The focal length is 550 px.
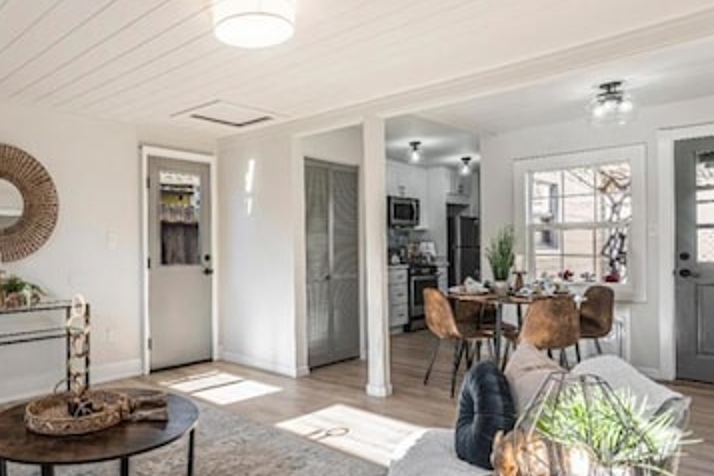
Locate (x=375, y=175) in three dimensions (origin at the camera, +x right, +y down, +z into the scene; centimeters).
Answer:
(10, -48, 439)

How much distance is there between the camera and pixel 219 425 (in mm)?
3473

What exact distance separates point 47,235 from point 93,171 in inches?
26.9

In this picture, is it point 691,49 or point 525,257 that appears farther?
point 525,257

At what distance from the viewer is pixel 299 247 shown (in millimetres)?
4872

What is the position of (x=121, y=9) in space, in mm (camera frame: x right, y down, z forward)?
(-1062, -1029, 2331)

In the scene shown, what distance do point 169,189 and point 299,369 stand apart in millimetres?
2040

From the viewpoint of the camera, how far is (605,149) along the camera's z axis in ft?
17.7

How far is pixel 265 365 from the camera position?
504 centimetres

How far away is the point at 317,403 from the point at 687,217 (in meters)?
3.39

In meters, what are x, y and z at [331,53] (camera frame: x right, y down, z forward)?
(-0.17, -1.03, 3.14)

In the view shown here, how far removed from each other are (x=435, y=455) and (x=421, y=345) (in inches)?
182

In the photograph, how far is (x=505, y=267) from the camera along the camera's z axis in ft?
15.8

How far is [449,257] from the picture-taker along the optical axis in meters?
8.72

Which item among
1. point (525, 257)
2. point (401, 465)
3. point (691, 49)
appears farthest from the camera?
point (525, 257)

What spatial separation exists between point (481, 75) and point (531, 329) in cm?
174

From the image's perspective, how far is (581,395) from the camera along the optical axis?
1288 mm

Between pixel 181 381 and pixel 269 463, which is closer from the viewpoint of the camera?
pixel 269 463

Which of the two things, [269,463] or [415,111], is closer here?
[269,463]

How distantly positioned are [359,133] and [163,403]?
3987mm

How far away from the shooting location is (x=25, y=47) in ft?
8.88

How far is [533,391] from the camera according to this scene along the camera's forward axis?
188 centimetres

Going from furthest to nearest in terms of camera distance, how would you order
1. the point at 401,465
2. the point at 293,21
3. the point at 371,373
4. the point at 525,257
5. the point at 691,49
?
the point at 525,257, the point at 371,373, the point at 691,49, the point at 293,21, the point at 401,465
